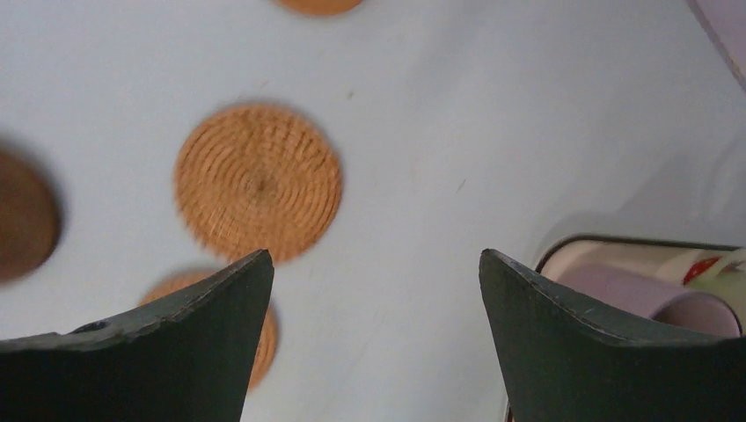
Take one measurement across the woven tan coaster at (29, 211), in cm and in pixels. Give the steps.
Actual span ≈ 6.4 cm
Edges: (30, 167), (30, 271)
Span in the image = 271 - 167 = 104 px
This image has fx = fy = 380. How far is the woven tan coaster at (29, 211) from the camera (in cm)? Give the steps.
Depth = focal length * actual span / span in the image = 380 * 6.4 / 104 = 23.4 cm
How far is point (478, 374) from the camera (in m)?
0.310
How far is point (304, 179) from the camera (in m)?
0.255
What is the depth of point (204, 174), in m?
0.246
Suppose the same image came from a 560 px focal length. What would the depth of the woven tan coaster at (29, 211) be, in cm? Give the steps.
Depth = focal length * actual span / span in the image = 560 * 6.4 / 104 = 34.5 cm
